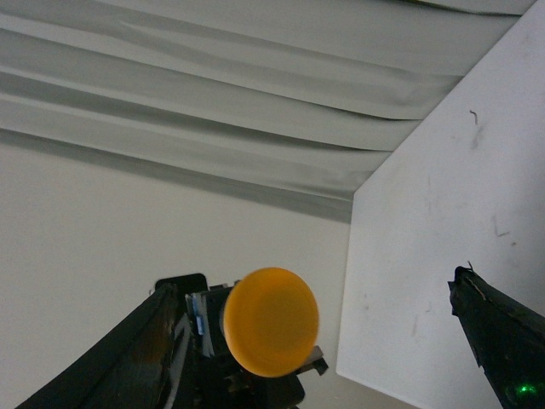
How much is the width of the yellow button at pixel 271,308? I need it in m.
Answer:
approximately 0.035 m
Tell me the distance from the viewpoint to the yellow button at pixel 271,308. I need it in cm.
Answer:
approximately 12.0 cm
